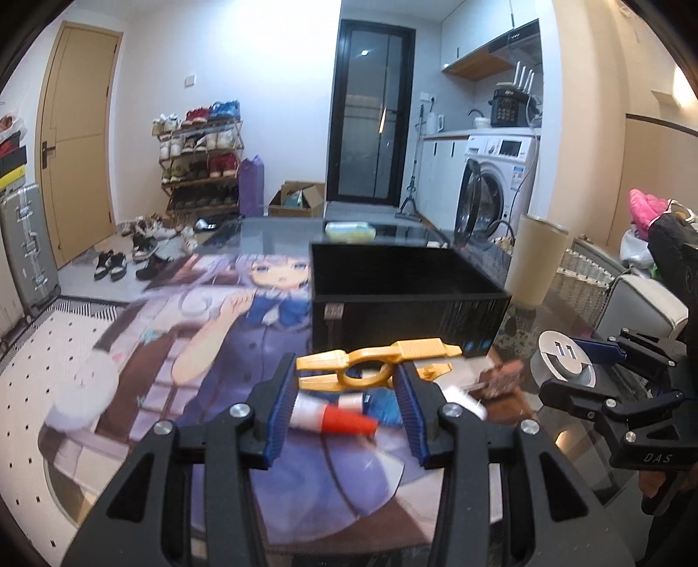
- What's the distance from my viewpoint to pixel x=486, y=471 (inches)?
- 1.9in.
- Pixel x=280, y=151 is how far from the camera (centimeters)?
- Somewhere near 182.5cm.
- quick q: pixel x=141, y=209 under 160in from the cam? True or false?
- true
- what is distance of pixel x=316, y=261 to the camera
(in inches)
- It's roughly 11.5in from the lens.
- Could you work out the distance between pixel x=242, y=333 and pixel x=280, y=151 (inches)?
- Straight line: 77.4in.
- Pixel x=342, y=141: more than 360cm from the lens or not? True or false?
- false
